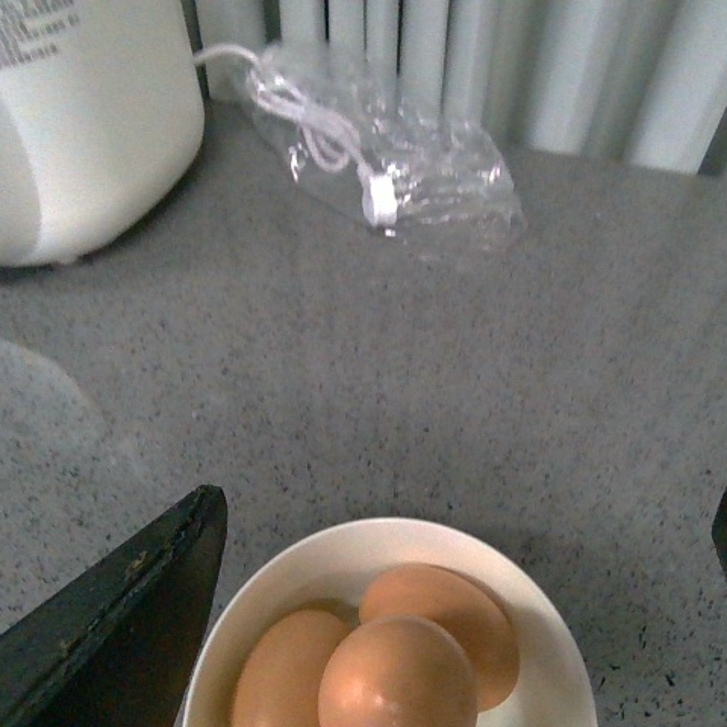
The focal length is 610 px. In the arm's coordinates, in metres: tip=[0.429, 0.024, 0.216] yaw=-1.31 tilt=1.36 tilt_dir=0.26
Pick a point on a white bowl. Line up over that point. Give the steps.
White bowl: pixel (336, 561)
Spot straight below the gripper: (427, 679)
Gap right in the image ≈ -0.029 m
Gap up in the image ≈ 0.050 m
Image right, in the arm's axes = (cos(yaw), sin(yaw)) = (cos(-1.31), sin(-1.31)) = (0.258, -0.966)
Image up, in the arm's axes = (-sin(yaw), cos(yaw)) = (0.966, 0.258)
Move = gap right × image right + gap up × image up = -0.029 × (0.258, -0.966) + 0.050 × (0.966, 0.258) = (0.041, 0.041) m
Goal = tip + move = (0.429, 0.024) + (0.041, 0.041) = (0.470, 0.065) m
Length of the move = √(0.041² + 0.041²) = 0.058 m
Lined up already (within 0.02 m)? 0.058 ≥ 0.02, so no
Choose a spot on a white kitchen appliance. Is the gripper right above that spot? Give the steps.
White kitchen appliance: pixel (64, 106)
Spot straight below the gripper: (427, 679)
Gap right in the image ≈ -0.176 m
Gap up in the image ≈ 0.236 m
Image right, in the arm's axes = (cos(yaw), sin(yaw)) = (cos(-1.31), sin(-1.31)) = (0.258, -0.966)
Image up, in the arm's axes = (-sin(yaw), cos(yaw)) = (0.966, 0.258)
Move = gap right × image right + gap up × image up = -0.176 × (0.258, -0.966) + 0.236 × (0.966, 0.258) = (0.183, 0.231) m
Goal = tip + move = (0.429, 0.024) + (0.183, 0.231) = (0.612, 0.255) m
Length of the move = √(0.183² + 0.231²) = 0.295 m
Lined up (within 0.02 m)? 0.295 ≥ 0.02, so no
